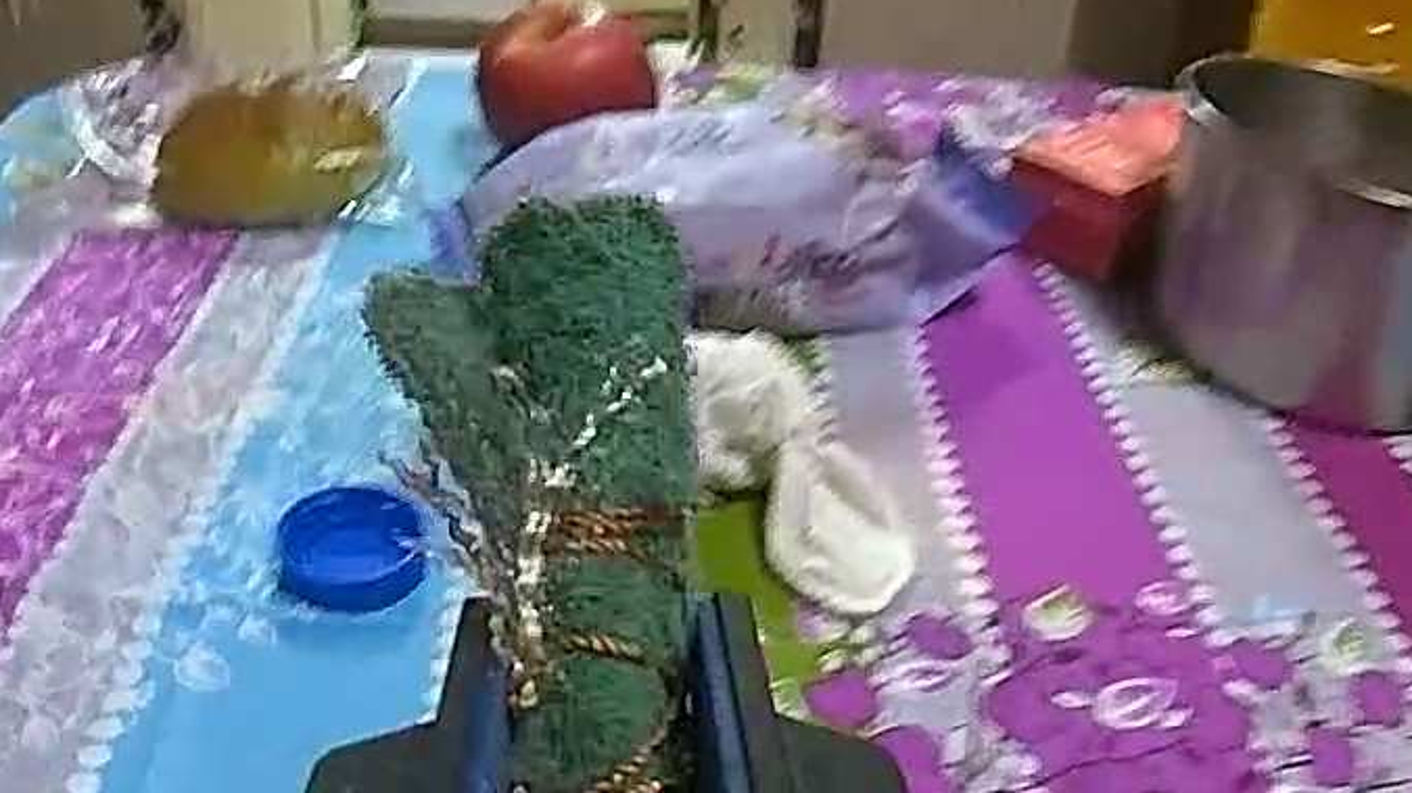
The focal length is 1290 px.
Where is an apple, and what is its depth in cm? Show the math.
Location: (565, 65)
Edges: (477, 91), (643, 41)
Size in the image = √((643 − 477)² + (91 − 41)²) = 173 px
True size ≈ 7.1 cm
Depth = focal length × true size ÷ size in the image = 1290 × 7.1 ÷ 173 = 52.9 cm
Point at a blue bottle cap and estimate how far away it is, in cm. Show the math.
Location: (351, 549)
Edges: (276, 548), (425, 548)
Size in the image = 425 − 276 = 149 px
True size ≈ 4.0 cm
Depth = focal length × true size ÷ size in the image = 1290 × 4.0 ÷ 149 = 34.6 cm
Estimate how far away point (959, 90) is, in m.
0.652
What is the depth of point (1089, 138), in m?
0.496
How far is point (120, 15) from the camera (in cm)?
109.0
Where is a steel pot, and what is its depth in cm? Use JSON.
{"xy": [1327, 253], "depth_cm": 36.4}
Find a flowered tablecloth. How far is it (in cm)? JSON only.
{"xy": [15, 627], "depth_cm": 30.2}
